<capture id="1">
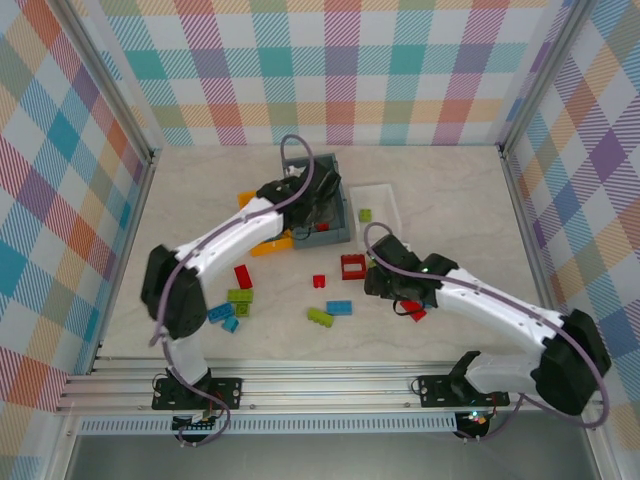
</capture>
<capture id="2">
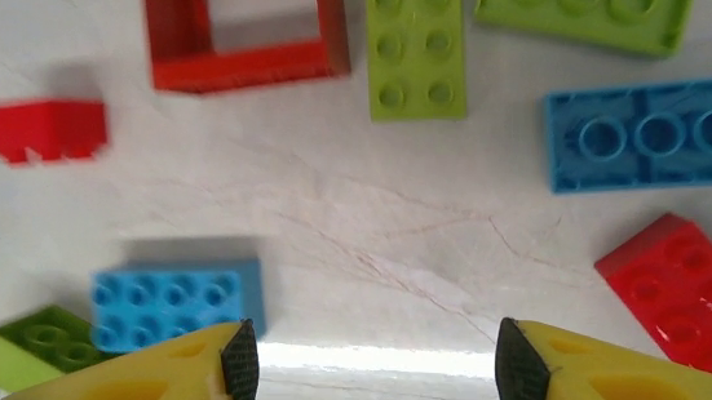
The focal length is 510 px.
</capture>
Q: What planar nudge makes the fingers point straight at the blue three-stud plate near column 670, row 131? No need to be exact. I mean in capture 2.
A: Right by 3 inches, up by 0 inches.
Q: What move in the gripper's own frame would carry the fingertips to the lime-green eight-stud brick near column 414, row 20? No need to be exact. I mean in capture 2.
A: Right by 1 inch, up by 2 inches, forward by 4 inches.
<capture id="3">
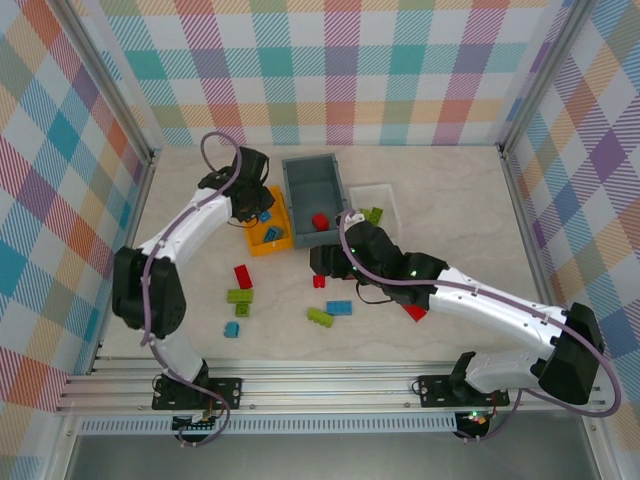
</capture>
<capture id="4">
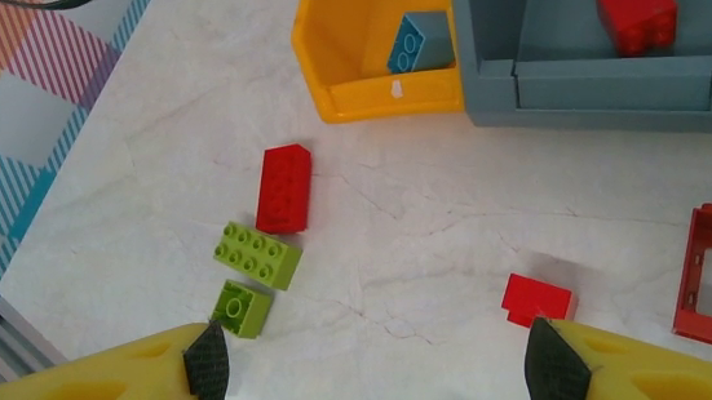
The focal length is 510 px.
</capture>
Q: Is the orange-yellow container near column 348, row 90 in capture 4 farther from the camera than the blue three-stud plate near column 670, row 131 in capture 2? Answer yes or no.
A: Yes.
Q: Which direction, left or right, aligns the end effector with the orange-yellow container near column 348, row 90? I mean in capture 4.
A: Left.
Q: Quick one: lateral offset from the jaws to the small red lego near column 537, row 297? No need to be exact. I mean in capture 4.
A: Right by 3 inches.
